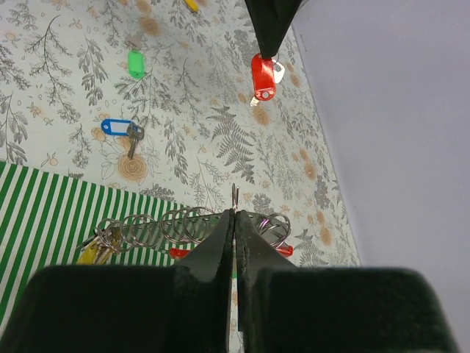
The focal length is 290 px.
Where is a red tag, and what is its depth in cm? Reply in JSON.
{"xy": [261, 66], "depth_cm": 29.0}
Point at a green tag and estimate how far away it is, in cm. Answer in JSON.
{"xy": [136, 66], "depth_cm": 43.1}
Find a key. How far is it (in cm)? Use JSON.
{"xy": [134, 132], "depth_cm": 39.5}
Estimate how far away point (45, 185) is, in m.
0.303
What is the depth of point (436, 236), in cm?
58.7
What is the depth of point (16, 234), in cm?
27.4
